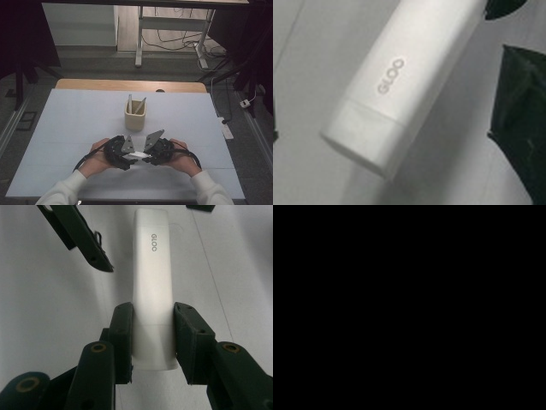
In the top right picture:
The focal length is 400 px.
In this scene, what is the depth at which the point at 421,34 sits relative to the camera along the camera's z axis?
10.5 cm

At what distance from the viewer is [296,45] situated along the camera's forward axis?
16.3cm

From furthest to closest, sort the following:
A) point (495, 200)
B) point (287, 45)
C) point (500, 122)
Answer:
point (287, 45) → point (495, 200) → point (500, 122)

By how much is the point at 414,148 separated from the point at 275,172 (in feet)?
0.175

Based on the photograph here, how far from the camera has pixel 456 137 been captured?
0.148m

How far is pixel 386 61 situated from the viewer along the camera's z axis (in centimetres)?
10.3

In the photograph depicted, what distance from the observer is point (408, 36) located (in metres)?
0.105

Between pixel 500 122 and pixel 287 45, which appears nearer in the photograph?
pixel 500 122

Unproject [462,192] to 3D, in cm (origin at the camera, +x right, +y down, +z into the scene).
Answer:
(1.8, 3.1, 14.2)

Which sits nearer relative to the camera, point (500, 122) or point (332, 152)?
point (500, 122)

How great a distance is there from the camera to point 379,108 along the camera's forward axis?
0.327 ft

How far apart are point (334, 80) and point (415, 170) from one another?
0.156 ft

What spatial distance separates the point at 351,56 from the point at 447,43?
0.063 metres

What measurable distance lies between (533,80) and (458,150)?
0.055 metres

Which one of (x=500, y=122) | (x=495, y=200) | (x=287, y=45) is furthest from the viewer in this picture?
(x=287, y=45)

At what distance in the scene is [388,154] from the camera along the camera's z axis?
97mm

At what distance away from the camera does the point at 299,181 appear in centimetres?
14.6

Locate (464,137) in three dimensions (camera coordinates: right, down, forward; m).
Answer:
(0.019, 0.013, 0.148)

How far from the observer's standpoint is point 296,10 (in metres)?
0.168

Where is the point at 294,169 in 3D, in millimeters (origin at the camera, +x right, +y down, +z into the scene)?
(-44, 25, 147)

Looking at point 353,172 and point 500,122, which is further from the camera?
point 353,172

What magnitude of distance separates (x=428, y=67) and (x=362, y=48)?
6.2 cm
